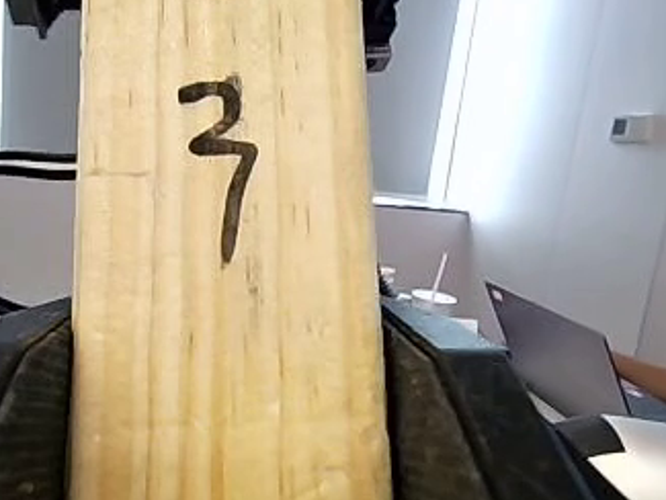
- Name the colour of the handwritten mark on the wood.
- Black
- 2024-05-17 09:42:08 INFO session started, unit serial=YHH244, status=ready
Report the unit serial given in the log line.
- The unit serial is YHH244.
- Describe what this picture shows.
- A gripper holds a pale piece of wood with a handwritten mark on it, in a bright room with a laptop and a cup with a straw in the background.
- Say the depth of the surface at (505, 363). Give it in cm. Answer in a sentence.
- The surface at (505, 363) sits about 7.4cm away.
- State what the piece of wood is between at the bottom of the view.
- The piece of wood is between the dark jaws of the gripper.
